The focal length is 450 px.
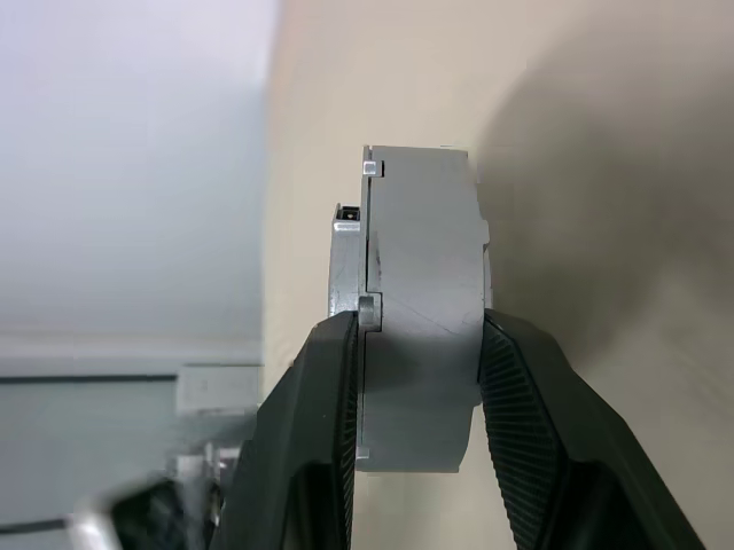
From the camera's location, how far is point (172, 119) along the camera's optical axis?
0.823m

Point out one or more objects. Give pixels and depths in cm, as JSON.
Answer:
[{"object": "edge-on profile", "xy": [419, 311], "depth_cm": 8.7}]

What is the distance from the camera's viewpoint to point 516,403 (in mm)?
73

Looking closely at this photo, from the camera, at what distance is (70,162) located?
2.834ft

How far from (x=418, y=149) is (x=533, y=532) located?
84 mm

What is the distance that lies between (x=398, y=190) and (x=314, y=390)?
5.2cm

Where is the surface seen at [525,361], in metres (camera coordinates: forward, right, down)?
(0.072, 0.026, 0.014)

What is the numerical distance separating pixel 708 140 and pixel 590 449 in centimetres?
8.9

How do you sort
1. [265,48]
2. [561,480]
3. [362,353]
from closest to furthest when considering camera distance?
[561,480], [362,353], [265,48]

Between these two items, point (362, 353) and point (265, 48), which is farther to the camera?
point (265, 48)

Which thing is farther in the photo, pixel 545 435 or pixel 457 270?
pixel 457 270

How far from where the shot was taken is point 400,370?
8.8 centimetres

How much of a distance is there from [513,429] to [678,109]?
9.4cm

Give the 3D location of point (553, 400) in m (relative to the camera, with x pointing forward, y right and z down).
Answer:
(0.066, 0.028, 0.018)

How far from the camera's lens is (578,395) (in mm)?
67

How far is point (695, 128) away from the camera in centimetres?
10.9

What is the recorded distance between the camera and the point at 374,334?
8.6 cm

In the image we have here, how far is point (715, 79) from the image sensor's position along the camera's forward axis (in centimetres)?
10.6
